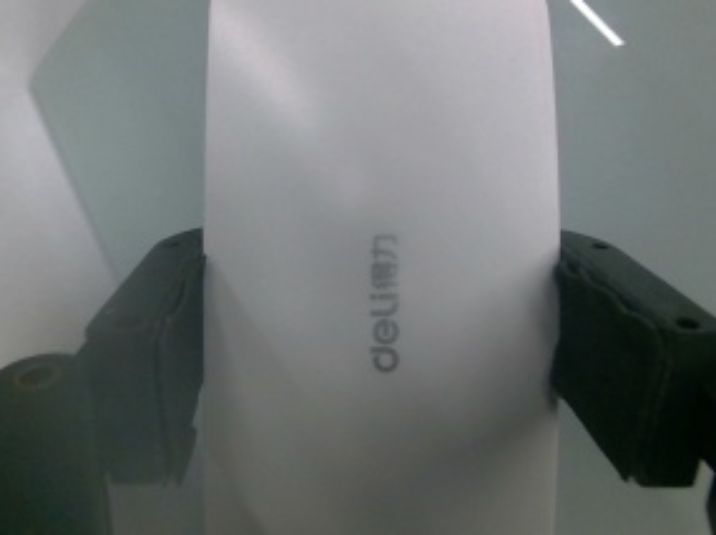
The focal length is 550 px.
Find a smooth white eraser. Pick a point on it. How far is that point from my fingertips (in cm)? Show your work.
Where the fingertips would meet: pixel (371, 265), depth: about 11.2 cm
Smooth white eraser: pixel (383, 227), depth: about 8.7 cm
Forward = object depth - fingertip depth = 8.7 - 11.2 = -2.5 cm
Right of the fingertips: about 0.0 cm
Down from the fingertips: about -0.7 cm
Distance = sqrt(forward^2 + right^2 + down^2) = sqrt((-2.5)^2 + 0.0^2 + (-0.7)^2) = 2.6 cm
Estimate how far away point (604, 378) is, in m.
0.077
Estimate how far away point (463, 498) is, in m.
0.086
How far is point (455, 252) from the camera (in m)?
0.087
